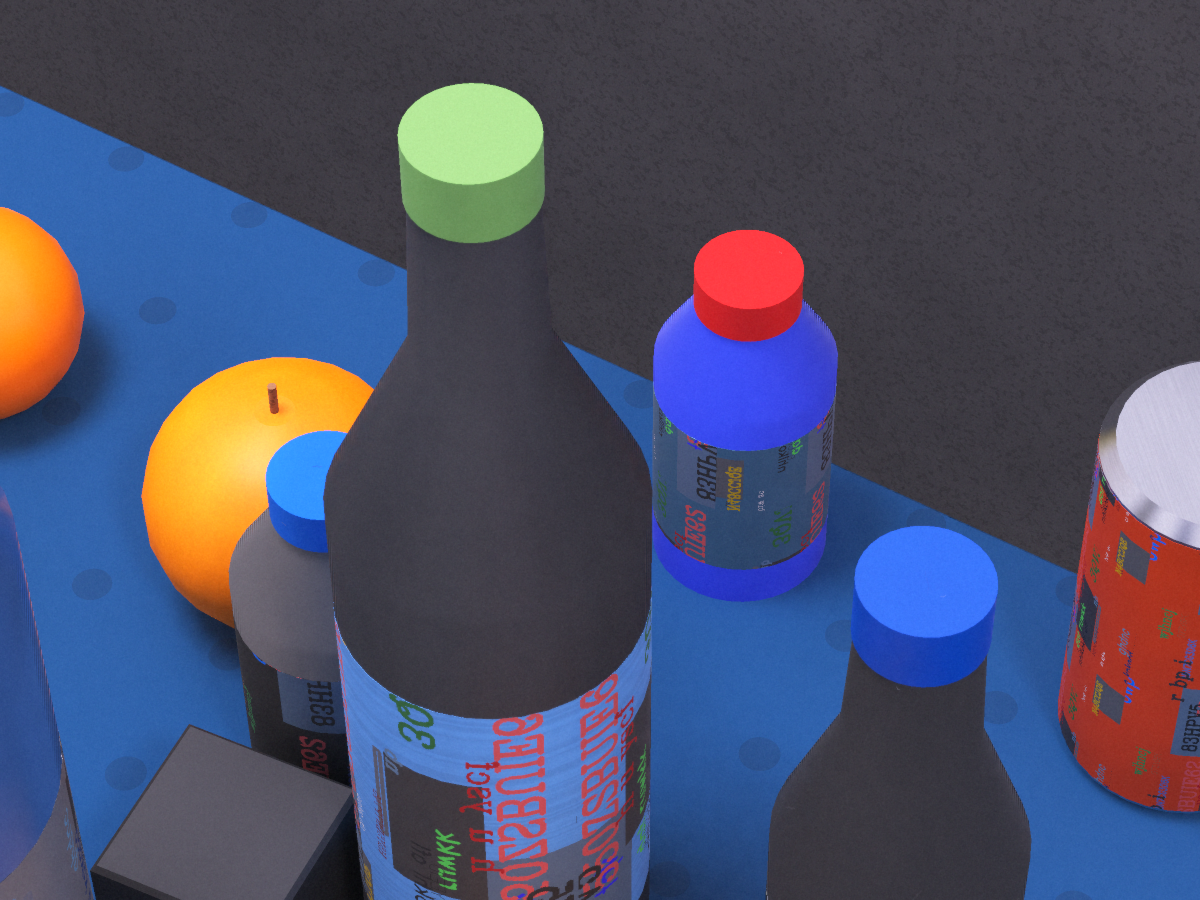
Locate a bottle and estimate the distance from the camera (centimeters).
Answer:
(743,424), 96.1 centimeters

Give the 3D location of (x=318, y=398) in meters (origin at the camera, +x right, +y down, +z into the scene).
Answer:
(-0.079, -0.014, 0.976)

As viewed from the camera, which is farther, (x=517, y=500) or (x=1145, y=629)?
(x=1145, y=629)

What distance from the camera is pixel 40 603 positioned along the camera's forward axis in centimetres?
102.2

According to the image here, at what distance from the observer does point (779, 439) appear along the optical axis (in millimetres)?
968

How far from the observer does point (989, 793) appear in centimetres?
77.2

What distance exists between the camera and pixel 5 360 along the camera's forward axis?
103.0 cm

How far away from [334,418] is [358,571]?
188 mm

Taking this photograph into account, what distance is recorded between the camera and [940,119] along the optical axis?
1318 mm

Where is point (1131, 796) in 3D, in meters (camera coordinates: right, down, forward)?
(0.147, 0.096, 0.966)

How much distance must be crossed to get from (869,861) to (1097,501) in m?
0.172

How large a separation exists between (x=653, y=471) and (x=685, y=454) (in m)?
0.033

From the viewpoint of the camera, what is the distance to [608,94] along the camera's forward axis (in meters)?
1.414

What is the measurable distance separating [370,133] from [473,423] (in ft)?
2.547

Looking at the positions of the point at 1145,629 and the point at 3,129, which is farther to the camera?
the point at 3,129

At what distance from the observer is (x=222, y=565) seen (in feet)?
3.171

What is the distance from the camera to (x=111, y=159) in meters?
1.143

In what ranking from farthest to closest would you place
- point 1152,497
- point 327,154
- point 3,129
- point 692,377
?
point 327,154 > point 3,129 > point 692,377 > point 1152,497
